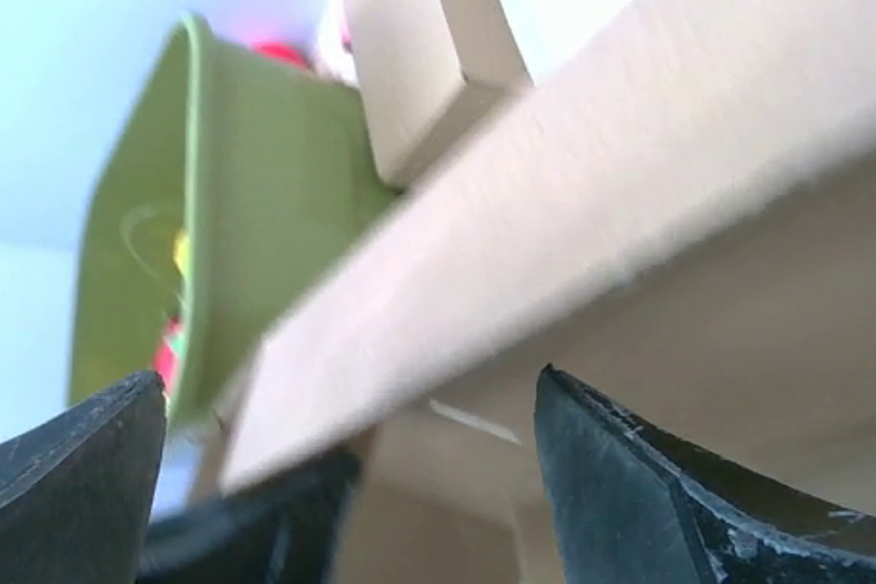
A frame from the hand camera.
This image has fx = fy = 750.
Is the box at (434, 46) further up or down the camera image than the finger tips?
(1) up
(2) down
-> 1
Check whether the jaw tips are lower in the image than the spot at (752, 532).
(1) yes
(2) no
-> 2
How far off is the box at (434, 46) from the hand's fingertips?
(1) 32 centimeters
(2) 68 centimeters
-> 1
